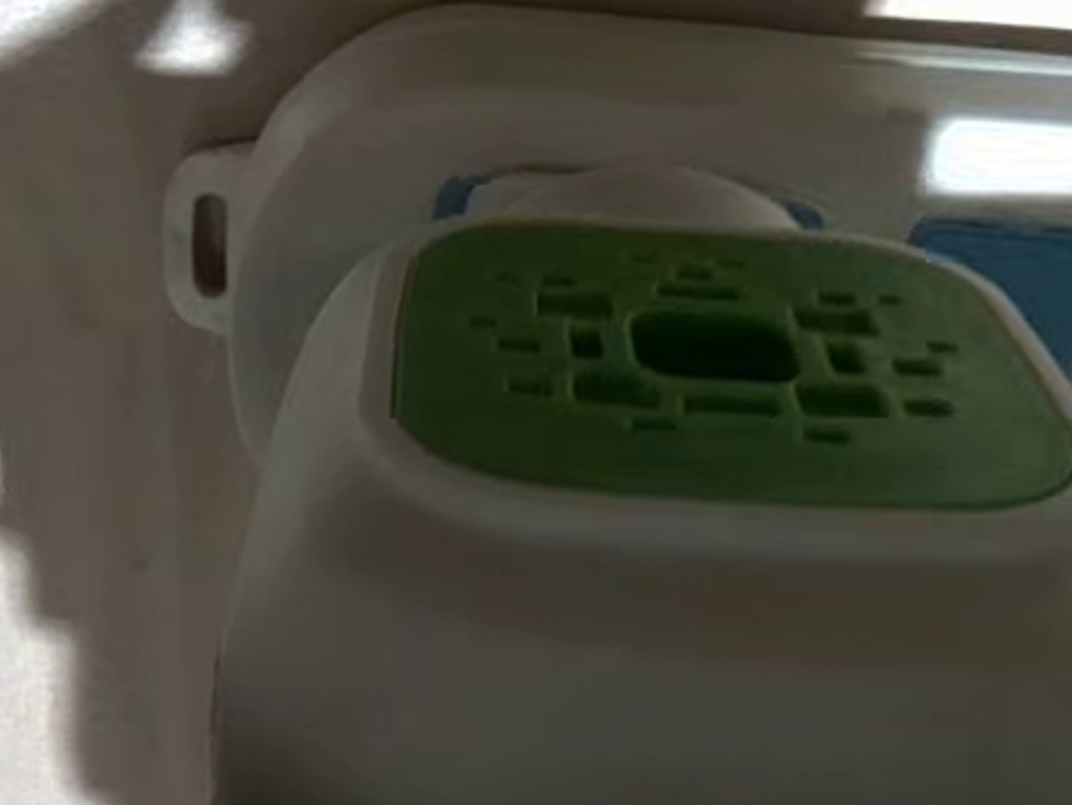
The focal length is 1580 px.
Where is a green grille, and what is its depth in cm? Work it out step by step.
Position in the image: (625, 361)
Opposite edges: (398, 348), (1041, 384)
Size in the image = √((1041 − 398)² + (384 − 348)²) = 644 px
Actual size ≈ 3.5 cm
Distance from the camera = focal length × actual size ÷ size in the image = 1580 × 3.5 ÷ 644 = 8.6 cm
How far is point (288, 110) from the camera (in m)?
0.15
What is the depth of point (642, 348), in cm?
8.9
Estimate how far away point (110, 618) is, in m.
0.19
